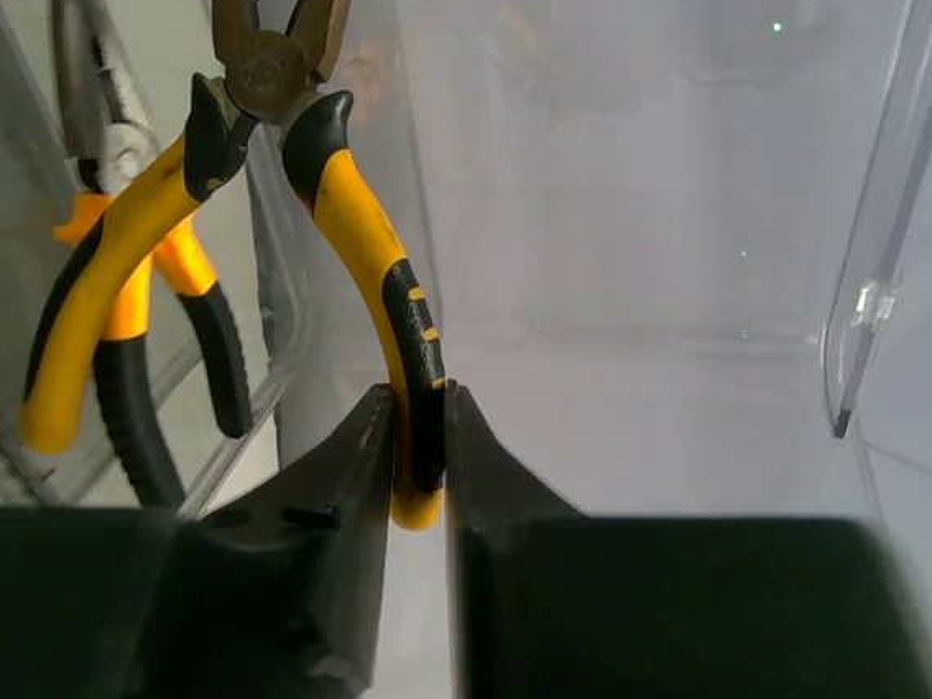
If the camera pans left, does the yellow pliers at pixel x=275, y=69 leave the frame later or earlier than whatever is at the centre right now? later
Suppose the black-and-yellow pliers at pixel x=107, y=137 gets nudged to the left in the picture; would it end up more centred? no
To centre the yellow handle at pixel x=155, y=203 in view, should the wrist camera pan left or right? left
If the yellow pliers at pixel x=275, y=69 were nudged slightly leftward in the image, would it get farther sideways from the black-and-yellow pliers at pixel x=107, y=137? no
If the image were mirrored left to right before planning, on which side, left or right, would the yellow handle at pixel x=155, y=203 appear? right
